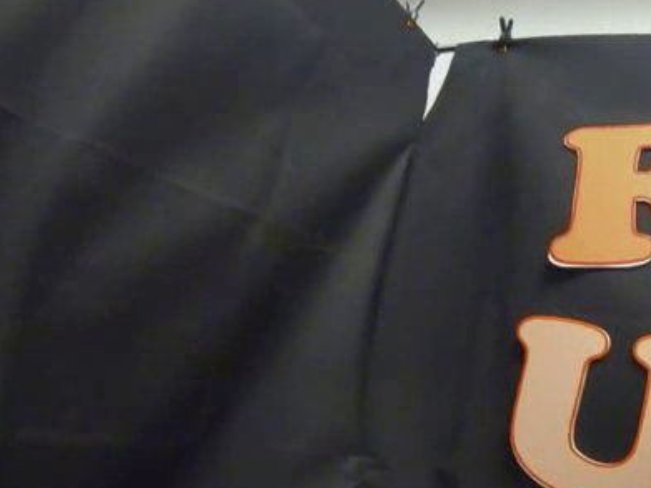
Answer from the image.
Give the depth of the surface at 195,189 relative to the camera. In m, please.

Roughly 0.672m

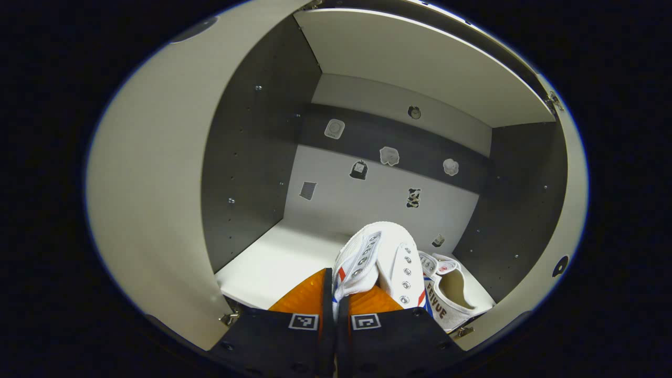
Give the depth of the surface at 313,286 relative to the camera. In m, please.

Roughly 0.102m

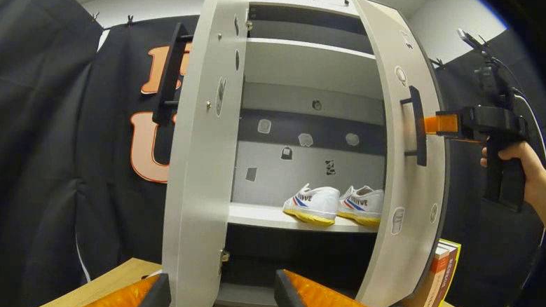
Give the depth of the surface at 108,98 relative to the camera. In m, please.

Roughly 0.719m

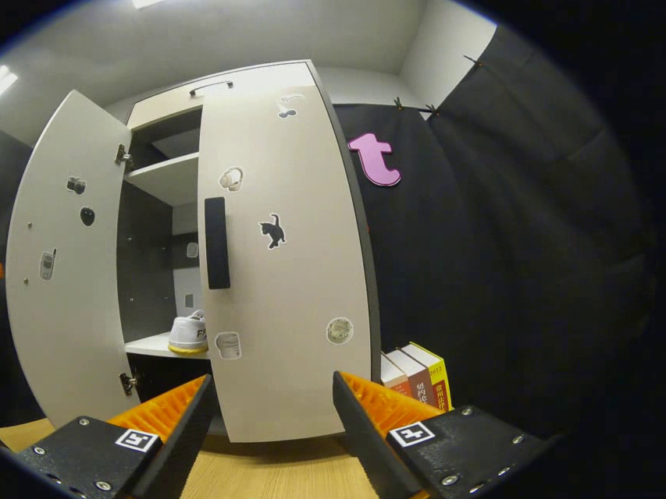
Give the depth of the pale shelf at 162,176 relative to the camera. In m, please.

Roughly 0.483m

